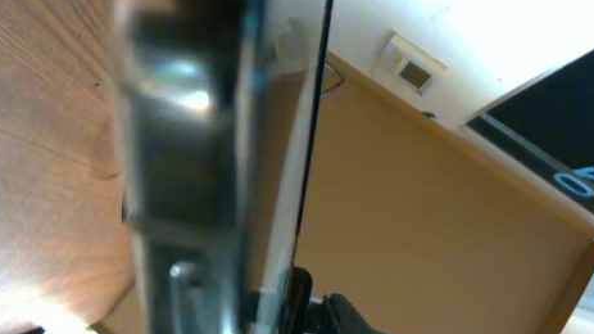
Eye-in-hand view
**As seen in the photo, which lies farther from the camera: the spot at pixel (9,163) or the spot at pixel (343,239)?**
The spot at pixel (343,239)

**Which one is farther, camera-wise: the spot at pixel (443,118) or the spot at pixel (403,17)?**
The spot at pixel (443,118)

**Depth-wise, the spot at pixel (483,211) or the spot at pixel (87,131): which comes first?**
The spot at pixel (87,131)

**Kindly provide the distance between the spot at pixel (9,163) and the spot at pixel (403,17).**
25.8 inches

